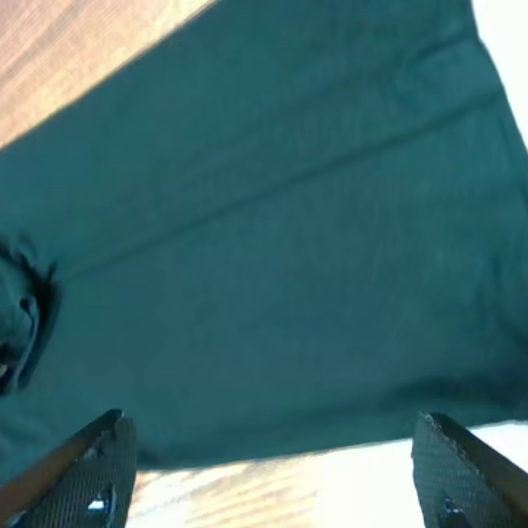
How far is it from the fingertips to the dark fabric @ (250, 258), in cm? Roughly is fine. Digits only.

25

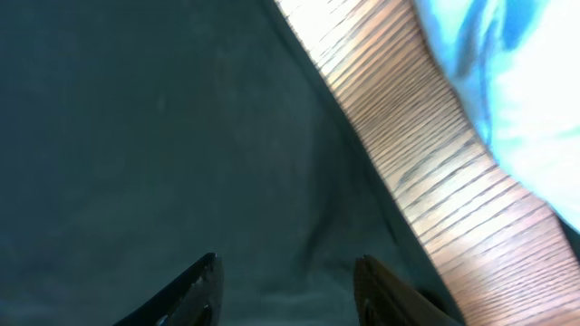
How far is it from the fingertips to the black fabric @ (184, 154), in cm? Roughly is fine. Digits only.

15

